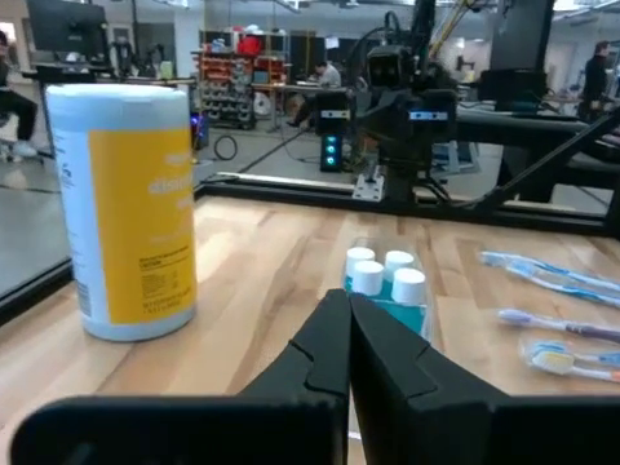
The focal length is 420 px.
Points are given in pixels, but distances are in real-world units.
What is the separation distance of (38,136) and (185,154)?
4.61m

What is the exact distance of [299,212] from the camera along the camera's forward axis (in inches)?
29.26

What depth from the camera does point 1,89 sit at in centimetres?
361.8

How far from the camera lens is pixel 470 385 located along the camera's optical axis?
0.199ft

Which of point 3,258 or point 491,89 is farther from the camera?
point 3,258

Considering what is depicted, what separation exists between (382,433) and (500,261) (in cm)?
56.2

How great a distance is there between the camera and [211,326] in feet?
1.34

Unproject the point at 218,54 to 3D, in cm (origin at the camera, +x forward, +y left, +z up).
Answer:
(453.1, 98.7, 192.4)

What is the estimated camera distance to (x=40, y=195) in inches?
134.51

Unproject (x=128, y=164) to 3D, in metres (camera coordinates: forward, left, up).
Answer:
(0.323, 0.141, 0.053)

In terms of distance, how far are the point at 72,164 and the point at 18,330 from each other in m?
0.18

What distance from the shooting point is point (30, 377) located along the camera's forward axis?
33.0cm

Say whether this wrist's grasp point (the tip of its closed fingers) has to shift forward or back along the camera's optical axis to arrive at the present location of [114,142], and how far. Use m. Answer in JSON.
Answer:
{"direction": "forward", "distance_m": 0.204}

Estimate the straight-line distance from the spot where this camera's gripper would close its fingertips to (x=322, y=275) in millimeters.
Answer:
415

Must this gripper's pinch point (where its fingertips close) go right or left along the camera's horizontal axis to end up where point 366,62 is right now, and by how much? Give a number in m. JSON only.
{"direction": "right", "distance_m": 0.064}

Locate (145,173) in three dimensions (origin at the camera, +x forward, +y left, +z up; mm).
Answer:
(331, 131, 47)

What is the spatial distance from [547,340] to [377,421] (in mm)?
412

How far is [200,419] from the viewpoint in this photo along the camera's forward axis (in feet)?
0.12

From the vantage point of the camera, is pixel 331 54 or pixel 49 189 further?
pixel 331 54

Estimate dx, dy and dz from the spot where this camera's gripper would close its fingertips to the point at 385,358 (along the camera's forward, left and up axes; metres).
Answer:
(-0.039, -0.003, -0.001)

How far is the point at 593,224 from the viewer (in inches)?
27.80

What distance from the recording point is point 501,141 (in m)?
1.02

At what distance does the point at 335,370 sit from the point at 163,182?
310 mm

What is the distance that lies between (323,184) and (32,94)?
14.053 feet

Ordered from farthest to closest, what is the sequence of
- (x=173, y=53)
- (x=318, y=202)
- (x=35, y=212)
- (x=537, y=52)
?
(x=173, y=53), (x=35, y=212), (x=537, y=52), (x=318, y=202)

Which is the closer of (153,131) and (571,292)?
(153,131)

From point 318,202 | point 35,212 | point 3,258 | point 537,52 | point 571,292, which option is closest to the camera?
point 571,292
